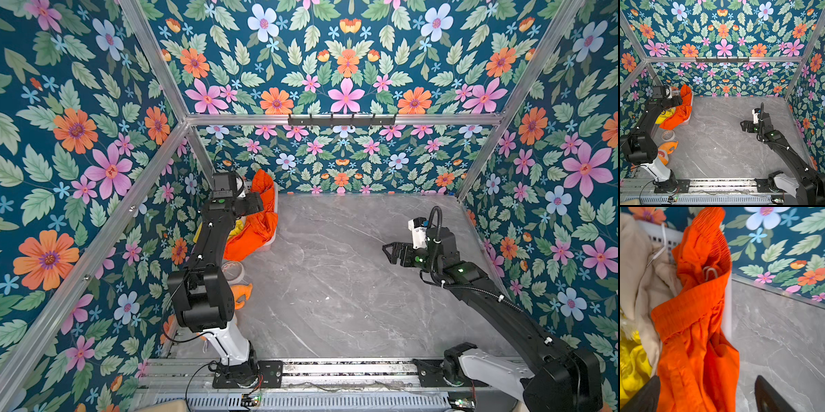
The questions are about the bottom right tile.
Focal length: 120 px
The distance from the camera to the orange shorts at (697, 315) is 19.9 cm.
To bring the tool in line with the orange shorts at (697, 315), nudge it left.
